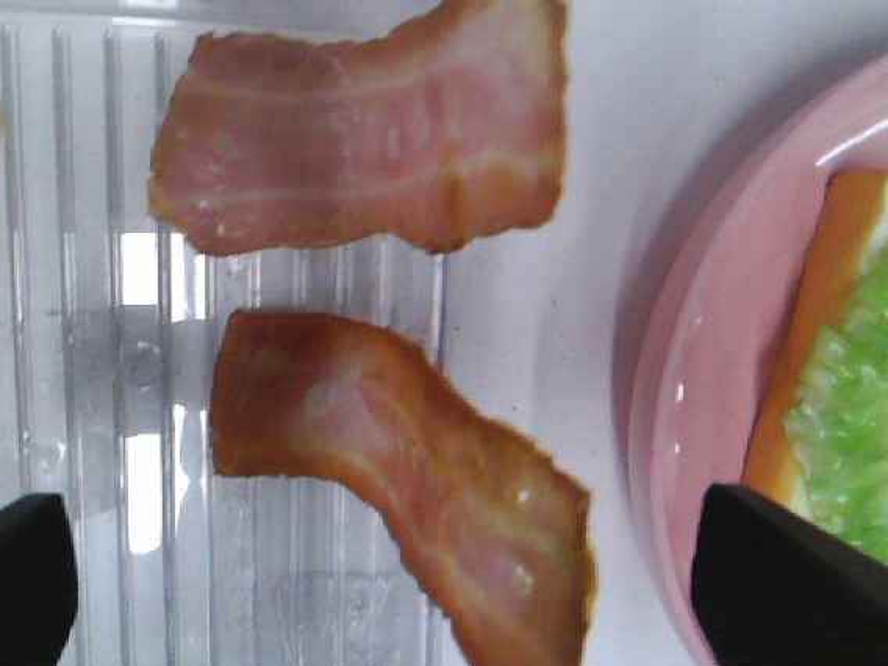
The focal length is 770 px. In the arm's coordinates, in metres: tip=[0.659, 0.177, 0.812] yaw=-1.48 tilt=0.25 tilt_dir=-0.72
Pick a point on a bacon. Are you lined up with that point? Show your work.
Bacon: at (404, 501)
Where the gripper would land: (330, 420)
Offset right in the picture ≈ 0.013 m
Offset up in the picture ≈ -0.011 m
Picture right, in the arm's axes = (cos(yaw), sin(yaw)) = (cos(-1.48), sin(-1.48)) = (0.091, -0.996)
Picture up, in the arm's axes = (-sin(yaw), cos(yaw)) = (0.996, 0.091)
Move = offset right · picture right + offset up · picture up = 0.013 · (0.091, -0.996) + (-0.011) · (0.996, 0.091) = (-0.010, -0.014) m
New position = tip + move = (0.659, 0.177) + (-0.010, -0.014) = (0.649, 0.163) m
Length of the move = √((-0.010)² + (-0.014)²) = 0.017 m
Lined up (within 0.02 m)? 0.017 < 0.02, so yes
